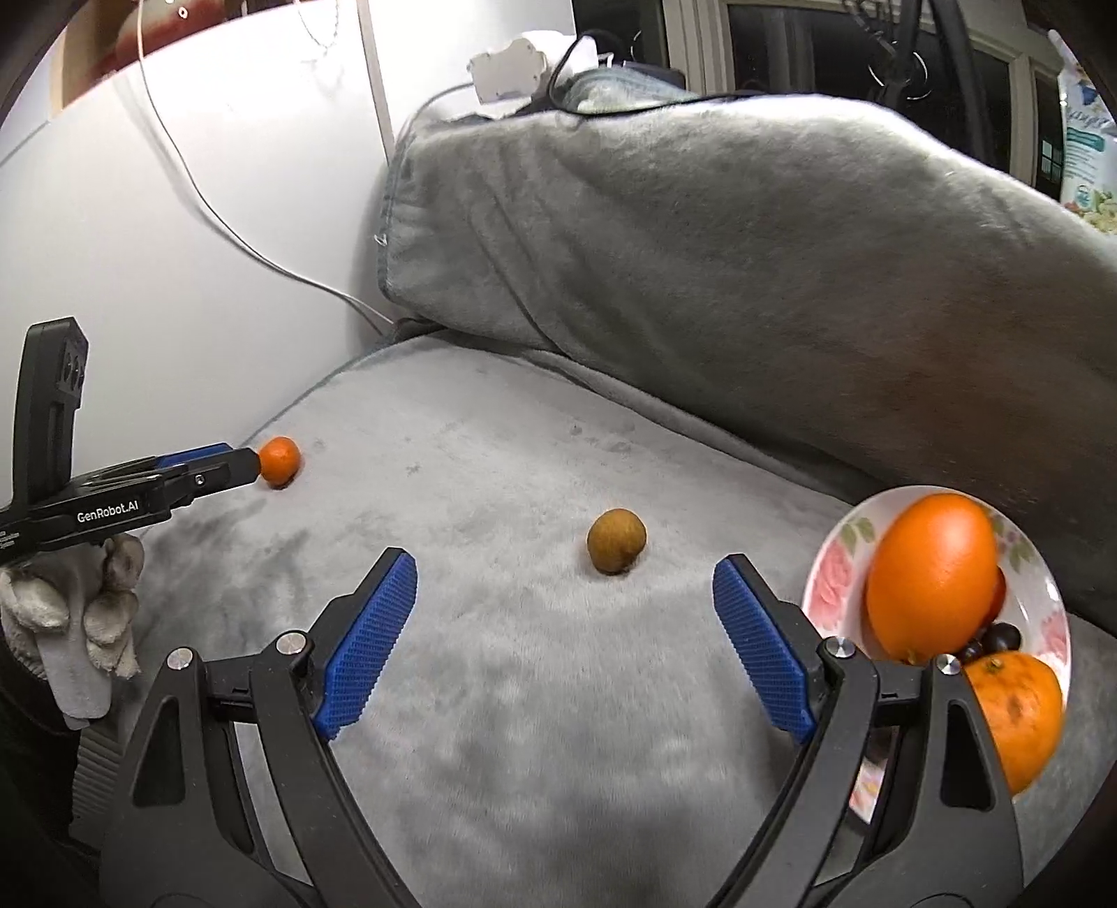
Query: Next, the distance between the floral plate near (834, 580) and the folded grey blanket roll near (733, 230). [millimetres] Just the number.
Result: 165
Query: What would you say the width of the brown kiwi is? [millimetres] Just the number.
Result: 27
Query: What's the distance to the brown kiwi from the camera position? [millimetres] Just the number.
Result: 193
